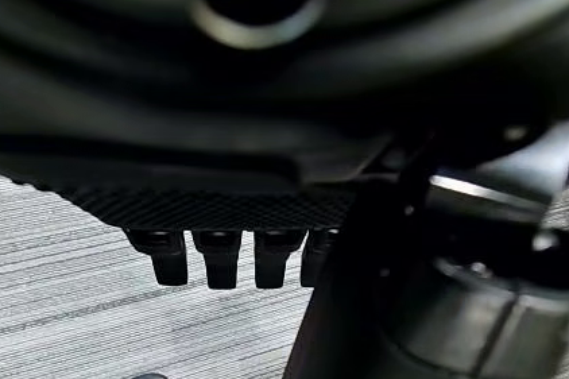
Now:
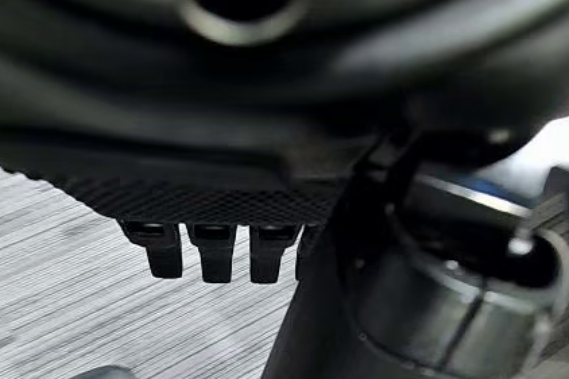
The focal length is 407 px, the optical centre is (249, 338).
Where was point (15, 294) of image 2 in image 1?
hidden
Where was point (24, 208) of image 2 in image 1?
hidden
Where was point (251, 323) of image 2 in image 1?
hidden
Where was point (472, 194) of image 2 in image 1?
moved
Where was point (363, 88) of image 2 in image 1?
on the gripper
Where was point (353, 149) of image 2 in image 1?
on the gripper
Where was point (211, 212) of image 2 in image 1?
on the gripper
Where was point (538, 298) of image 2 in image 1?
on the gripper
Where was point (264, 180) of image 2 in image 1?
on the gripper
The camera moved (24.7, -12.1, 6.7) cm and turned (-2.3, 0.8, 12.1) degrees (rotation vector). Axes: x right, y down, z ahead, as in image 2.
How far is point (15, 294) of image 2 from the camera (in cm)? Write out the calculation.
Same point in image 1: hidden, so can't triangulate
Estimated depth: about 57.7 cm
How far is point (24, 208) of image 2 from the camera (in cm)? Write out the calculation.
Same point in image 1: hidden, so can't triangulate
Estimated depth: about 59.6 cm
